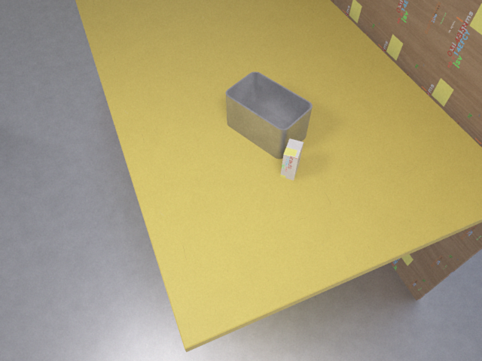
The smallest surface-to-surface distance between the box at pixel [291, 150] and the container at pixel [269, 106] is 1.2 centimeters.
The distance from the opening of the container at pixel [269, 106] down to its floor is 10.2 centimeters.
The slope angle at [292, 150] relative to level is 0 deg.
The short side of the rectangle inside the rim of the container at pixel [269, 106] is 11.3 centimeters.
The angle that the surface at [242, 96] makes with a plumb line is 0 deg.
